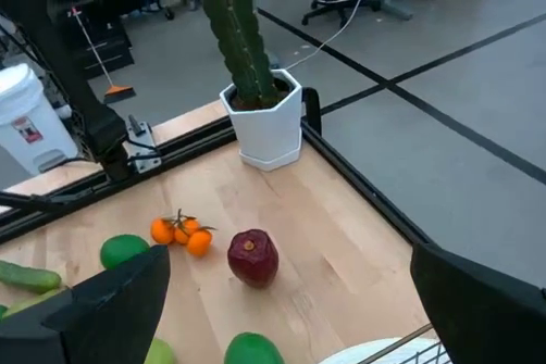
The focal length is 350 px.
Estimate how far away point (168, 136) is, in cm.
80.4
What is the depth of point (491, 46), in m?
2.328
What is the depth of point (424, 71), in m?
2.280
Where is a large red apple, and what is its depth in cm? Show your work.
Pixel: (252, 254)
Endpoints: (252, 229), (252, 286)
Span in the image = 286 - 229 = 57 px
Actual span ≈ 7.6 cm
Depth = focal length * actual span / span in the image = 350 * 7.6 / 57 = 46.7 cm
